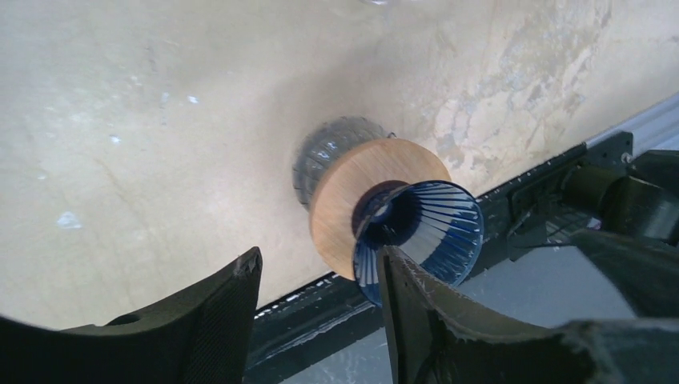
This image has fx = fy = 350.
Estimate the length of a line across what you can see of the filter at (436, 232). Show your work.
Real size: about 9.1 cm
Opposite edges: (353, 255), (482, 221)
Size in the image = sqrt((482 - 353)^2 + (255 - 221)^2) = 133 px
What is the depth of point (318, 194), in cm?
24.5
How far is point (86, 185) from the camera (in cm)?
29.0
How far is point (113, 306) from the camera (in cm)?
33.7
